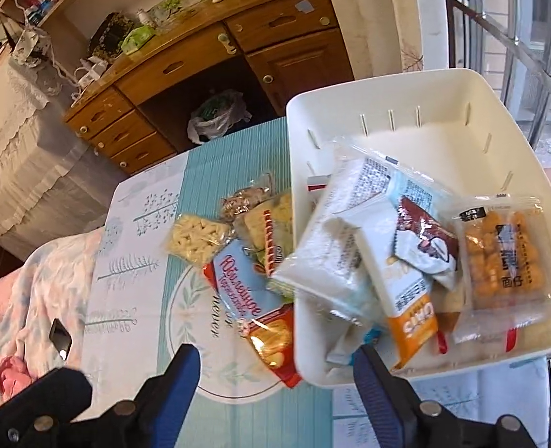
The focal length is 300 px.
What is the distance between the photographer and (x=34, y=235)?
1.545 metres

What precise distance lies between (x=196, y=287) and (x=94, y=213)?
1422 millimetres

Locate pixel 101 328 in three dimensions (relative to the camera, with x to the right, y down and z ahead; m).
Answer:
(-0.290, 0.162, 0.407)

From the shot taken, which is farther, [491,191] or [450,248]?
[491,191]

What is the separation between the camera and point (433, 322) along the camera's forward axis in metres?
0.197

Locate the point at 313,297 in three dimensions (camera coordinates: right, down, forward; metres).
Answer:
(0.029, 0.055, 0.217)

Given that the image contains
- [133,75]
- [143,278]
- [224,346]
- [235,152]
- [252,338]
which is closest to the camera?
[252,338]

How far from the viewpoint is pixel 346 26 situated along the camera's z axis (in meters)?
0.454

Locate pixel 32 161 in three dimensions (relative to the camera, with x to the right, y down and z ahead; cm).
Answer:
(-117.4, -36.7, 106.7)

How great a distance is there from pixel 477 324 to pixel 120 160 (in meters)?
1.514

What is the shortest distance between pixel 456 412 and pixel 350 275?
0.171 meters

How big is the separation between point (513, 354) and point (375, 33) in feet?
1.488

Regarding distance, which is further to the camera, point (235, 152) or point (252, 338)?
point (235, 152)

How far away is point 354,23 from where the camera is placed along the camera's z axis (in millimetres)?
426

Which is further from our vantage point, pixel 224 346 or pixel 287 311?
pixel 224 346

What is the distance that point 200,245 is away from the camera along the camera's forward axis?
36.1 centimetres

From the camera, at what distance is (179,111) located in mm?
1328

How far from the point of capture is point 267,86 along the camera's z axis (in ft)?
3.369

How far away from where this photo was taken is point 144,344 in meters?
0.359

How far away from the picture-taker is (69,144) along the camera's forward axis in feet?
3.786

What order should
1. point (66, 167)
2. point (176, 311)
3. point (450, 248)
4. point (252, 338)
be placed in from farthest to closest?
point (66, 167) → point (176, 311) → point (252, 338) → point (450, 248)

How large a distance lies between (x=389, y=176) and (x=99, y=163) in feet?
4.907

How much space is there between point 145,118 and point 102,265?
0.863 meters
